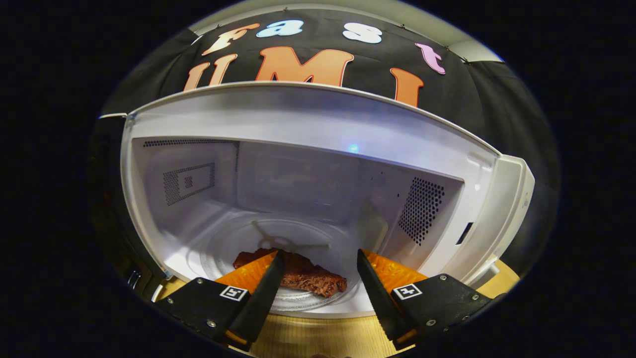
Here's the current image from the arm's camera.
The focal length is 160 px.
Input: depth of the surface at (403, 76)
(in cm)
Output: Roughly 43.1 centimeters.
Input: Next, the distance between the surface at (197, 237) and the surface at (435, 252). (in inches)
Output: Roughly 11.6 inches.
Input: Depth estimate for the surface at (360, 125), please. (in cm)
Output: Roughly 7.4 centimeters.
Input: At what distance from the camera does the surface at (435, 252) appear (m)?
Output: Roughly 0.090 meters.
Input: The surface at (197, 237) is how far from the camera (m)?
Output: Roughly 0.176 meters.
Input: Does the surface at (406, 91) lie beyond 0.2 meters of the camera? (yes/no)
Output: Yes.
